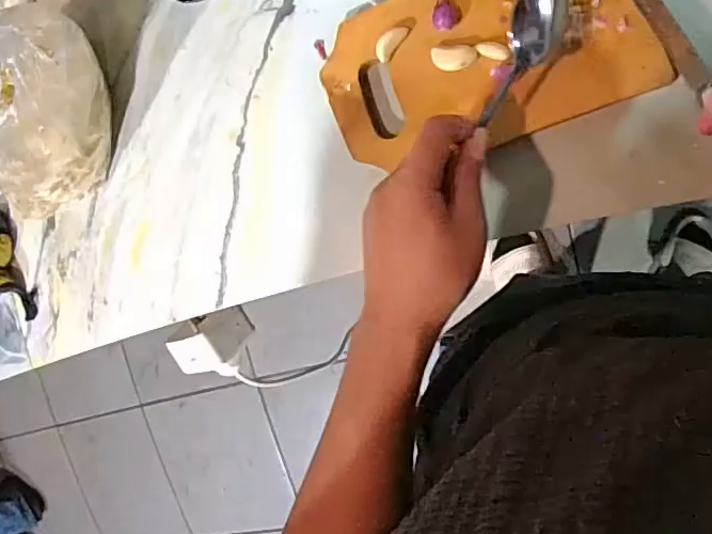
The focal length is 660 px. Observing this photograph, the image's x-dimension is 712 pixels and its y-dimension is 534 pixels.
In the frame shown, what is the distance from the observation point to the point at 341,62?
1.569 ft

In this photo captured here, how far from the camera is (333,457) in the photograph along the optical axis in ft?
1.210

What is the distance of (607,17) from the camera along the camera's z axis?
1.334ft

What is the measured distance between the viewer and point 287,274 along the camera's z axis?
529mm

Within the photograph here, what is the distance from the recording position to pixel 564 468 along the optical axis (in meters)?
0.244

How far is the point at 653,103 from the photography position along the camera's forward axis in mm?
412

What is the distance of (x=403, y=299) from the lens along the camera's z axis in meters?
0.362

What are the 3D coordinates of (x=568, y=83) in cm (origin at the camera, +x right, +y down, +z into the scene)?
(13.8, -12.9, 42.4)

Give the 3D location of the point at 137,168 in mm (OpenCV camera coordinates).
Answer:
(-201, -91, 567)

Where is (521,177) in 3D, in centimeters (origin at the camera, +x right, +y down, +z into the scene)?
(11.6, -6.5, 45.8)

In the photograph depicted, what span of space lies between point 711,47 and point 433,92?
19.8 centimetres

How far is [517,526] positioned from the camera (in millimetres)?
221

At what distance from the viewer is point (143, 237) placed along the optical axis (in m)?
0.572
